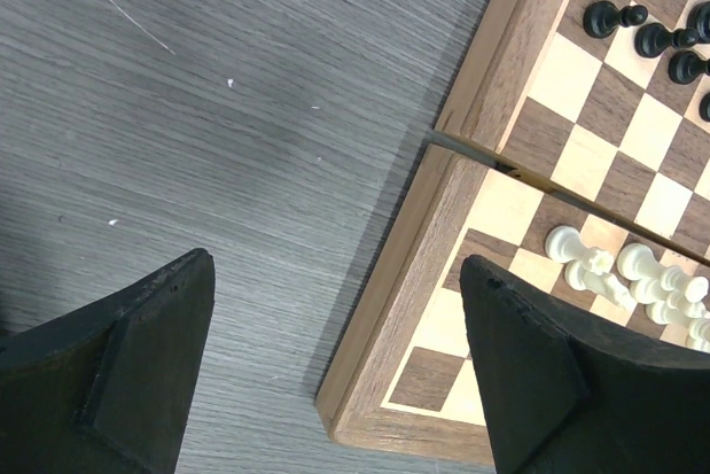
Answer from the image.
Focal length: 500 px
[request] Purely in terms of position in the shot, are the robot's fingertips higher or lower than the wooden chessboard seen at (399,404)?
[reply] higher
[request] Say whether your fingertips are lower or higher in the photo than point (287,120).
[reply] lower
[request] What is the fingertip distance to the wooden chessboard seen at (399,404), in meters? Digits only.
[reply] 0.117
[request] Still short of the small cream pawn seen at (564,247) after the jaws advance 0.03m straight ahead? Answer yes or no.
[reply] yes
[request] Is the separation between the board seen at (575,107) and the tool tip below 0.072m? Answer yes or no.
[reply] no
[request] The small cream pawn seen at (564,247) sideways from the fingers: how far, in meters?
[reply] right: 0.105
